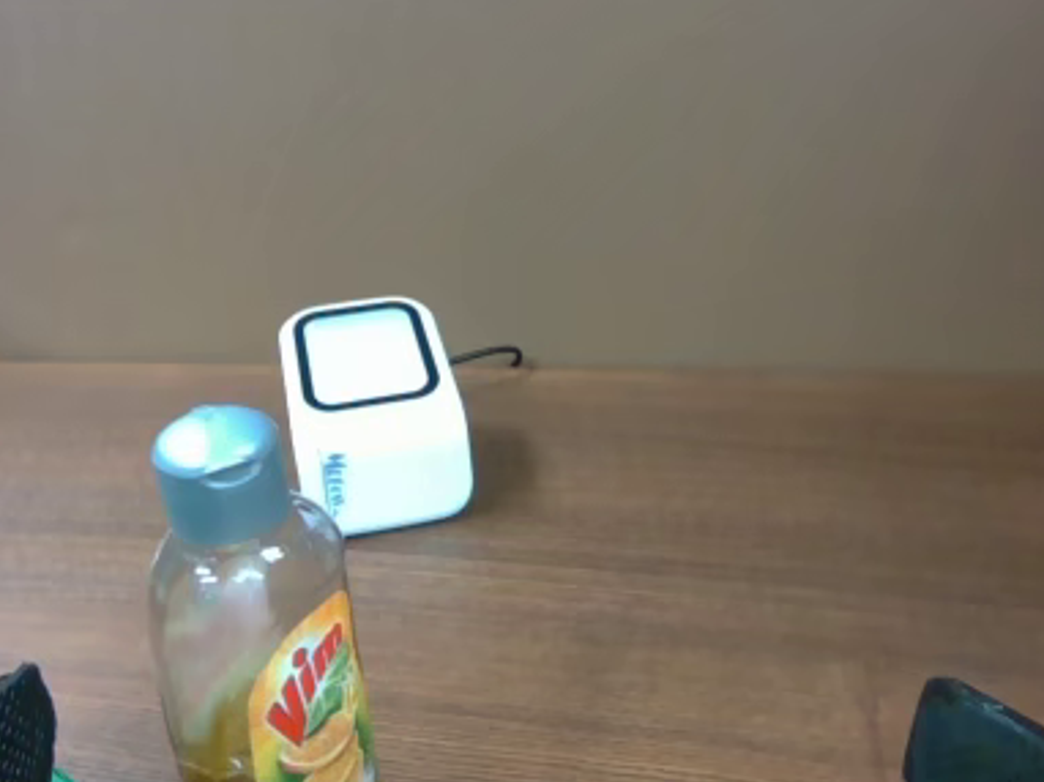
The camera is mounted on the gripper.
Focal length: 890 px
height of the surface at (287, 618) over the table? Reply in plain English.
Its height is 11.2 cm.
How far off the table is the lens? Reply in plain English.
It's 26.2 cm up.
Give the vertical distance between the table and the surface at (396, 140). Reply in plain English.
It's 16.4 cm up.
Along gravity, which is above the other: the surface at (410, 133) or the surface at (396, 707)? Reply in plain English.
It's the surface at (410, 133).
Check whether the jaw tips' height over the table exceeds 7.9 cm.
Yes
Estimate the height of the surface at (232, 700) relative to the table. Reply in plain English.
Its height is 9.3 cm.
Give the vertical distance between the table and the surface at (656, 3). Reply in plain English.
It's 23.8 cm up.
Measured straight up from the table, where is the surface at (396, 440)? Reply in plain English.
It's 5.0 cm up.
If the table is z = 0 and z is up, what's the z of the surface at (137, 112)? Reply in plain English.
Its height is 19.0 cm.
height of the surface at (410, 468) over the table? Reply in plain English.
Its height is 3.4 cm.
